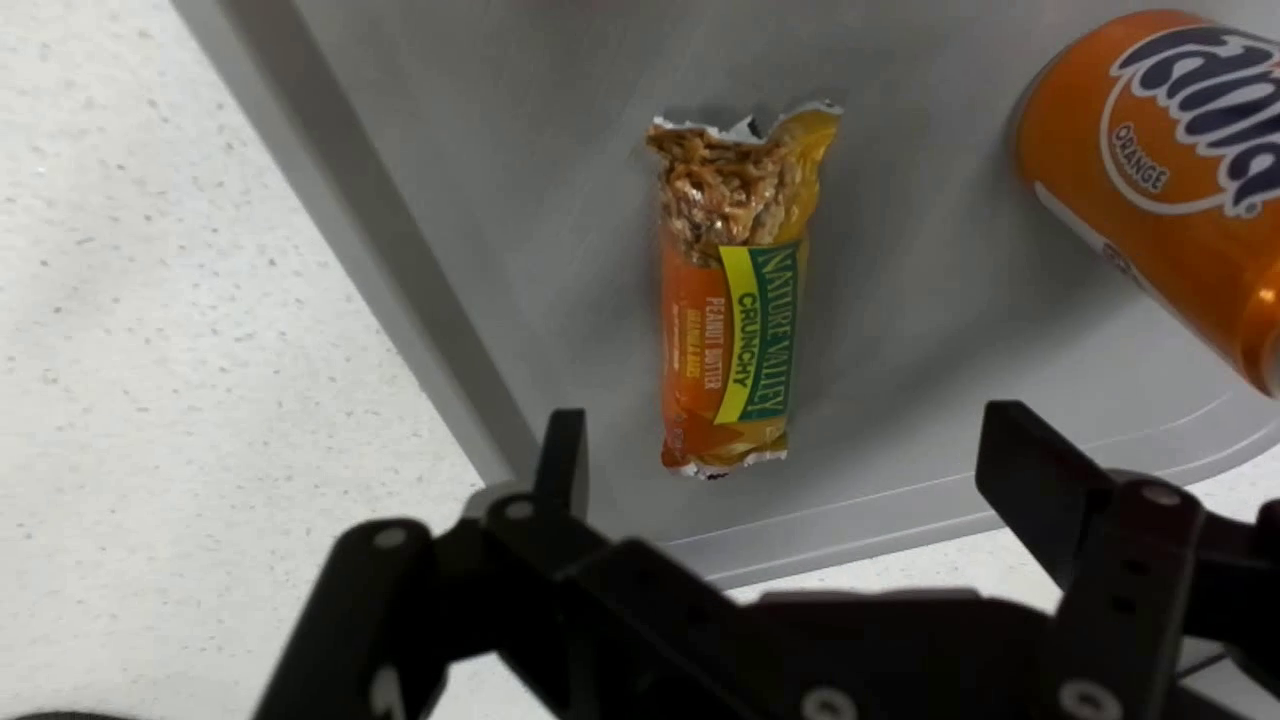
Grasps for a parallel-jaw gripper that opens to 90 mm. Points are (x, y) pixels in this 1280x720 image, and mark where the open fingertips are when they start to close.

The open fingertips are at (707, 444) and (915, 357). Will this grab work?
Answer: No

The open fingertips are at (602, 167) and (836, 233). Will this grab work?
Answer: Yes

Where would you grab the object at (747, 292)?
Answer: [[627, 311], [825, 297]]

